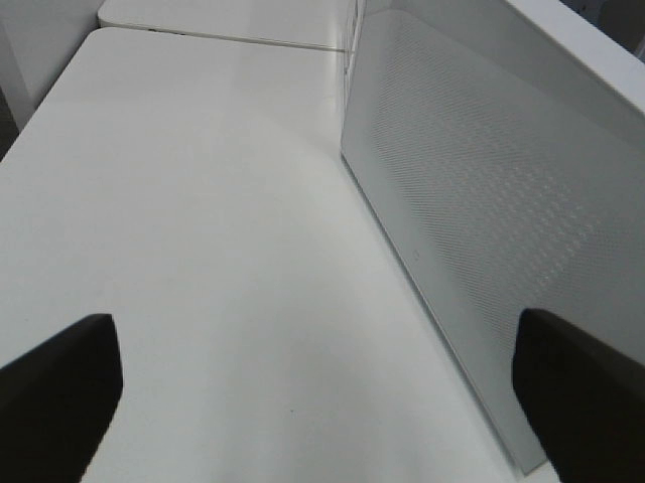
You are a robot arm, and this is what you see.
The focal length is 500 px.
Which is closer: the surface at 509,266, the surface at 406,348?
the surface at 509,266
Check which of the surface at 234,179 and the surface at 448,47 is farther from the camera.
the surface at 234,179
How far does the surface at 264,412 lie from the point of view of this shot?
36.7 cm
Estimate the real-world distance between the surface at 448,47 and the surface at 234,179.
27.4 cm
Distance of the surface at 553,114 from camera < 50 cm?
yes
